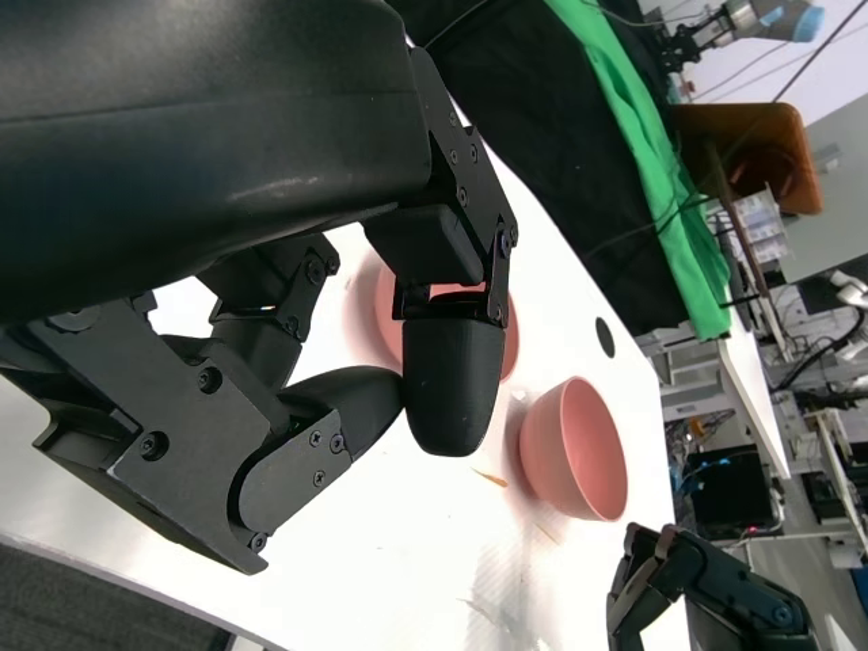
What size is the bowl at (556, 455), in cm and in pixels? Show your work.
Actual size ≈ 10.2 cm
Edge pixels: (547, 392), (598, 520)
Apparent size = √((598 − 547)² + (520 − 392)²) = 138 px
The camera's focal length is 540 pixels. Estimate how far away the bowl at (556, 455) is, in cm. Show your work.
Depth = focal length × actual size ÷ apparent size = 540 × 10.2 ÷ 138 = 39.9 cm
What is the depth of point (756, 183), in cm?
103.8
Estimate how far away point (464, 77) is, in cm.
80.2
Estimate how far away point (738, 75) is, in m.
1.476
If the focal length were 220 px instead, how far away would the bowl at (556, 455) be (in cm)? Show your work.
Depth = focal length × actual size ÷ apparent size = 220 × 10.2 ÷ 138 = 16.3 cm
